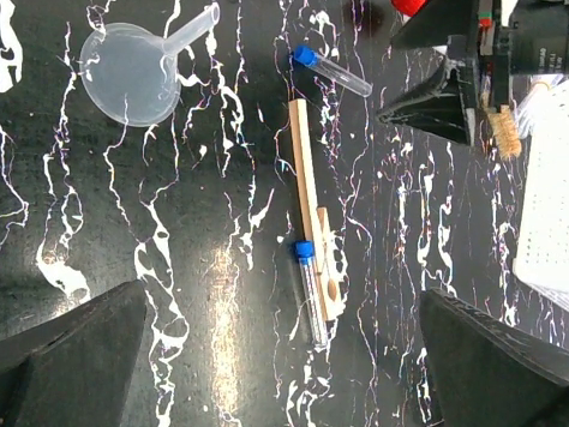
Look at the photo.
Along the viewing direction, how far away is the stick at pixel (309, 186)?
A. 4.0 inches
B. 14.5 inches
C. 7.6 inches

B

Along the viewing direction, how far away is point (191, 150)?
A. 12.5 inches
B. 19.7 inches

A

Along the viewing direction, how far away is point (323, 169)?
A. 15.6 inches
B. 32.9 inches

A

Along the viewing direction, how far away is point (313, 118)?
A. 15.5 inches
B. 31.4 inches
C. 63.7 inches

A

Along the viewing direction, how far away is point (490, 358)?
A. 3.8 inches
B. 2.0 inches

A

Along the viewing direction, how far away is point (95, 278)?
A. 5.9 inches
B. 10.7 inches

B

